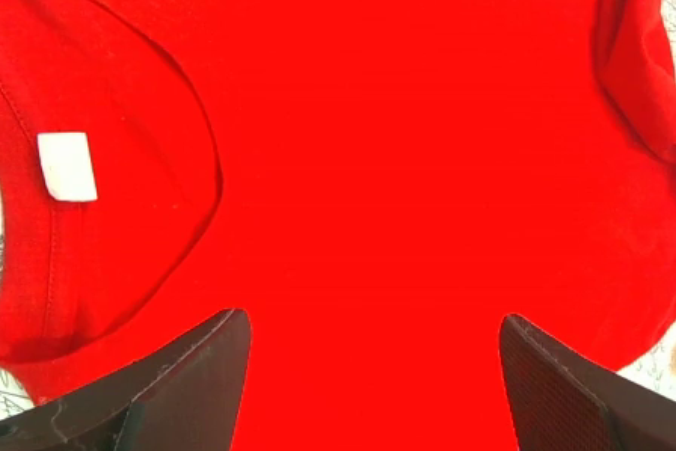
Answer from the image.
To bring the white label @ [65, 156] to the middle of the view, should the image content be dragged right or left?
Right
Is the white label @ [65, 156] closer to the image's right edge than to its left edge?
No
